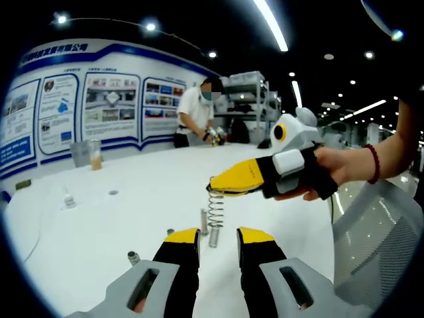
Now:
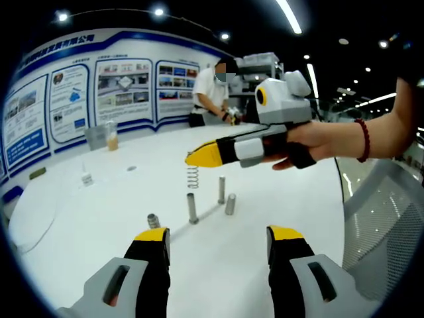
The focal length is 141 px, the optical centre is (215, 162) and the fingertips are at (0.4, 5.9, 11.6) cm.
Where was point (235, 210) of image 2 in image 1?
[219, 242]
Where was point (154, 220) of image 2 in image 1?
[134, 258]
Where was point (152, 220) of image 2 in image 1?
[132, 258]
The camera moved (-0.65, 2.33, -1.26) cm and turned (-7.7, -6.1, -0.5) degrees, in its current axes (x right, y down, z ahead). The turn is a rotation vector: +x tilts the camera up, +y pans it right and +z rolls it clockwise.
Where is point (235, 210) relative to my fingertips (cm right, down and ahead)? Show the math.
Match in image 1: (219, 242)
Lens distortion: too large to triangulate
Estimated depth: about 25.7 cm
Right of the camera: about 3.9 cm
Down from the camera: about 9.2 cm
Offset = (right, down, depth) - fingertips = (3.9, 9.2, 25.7) - (0.4, 5.9, 11.6) = (3.5, 3.3, 14.1) cm
Would the fingertips close on that exact spot? no
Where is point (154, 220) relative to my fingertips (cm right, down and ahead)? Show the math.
Match in image 1: (134, 258)
Lens distortion: too large to triangulate
Estimated depth: about 15.7 cm
Right of the camera: about -7.9 cm
Down from the camera: about 7.4 cm
Offset = (right, down, depth) - fingertips = (-7.9, 7.4, 15.7) - (0.4, 5.9, 11.6) = (-8.3, 1.5, 4.1) cm
Would the fingertips close on that exact spot? no
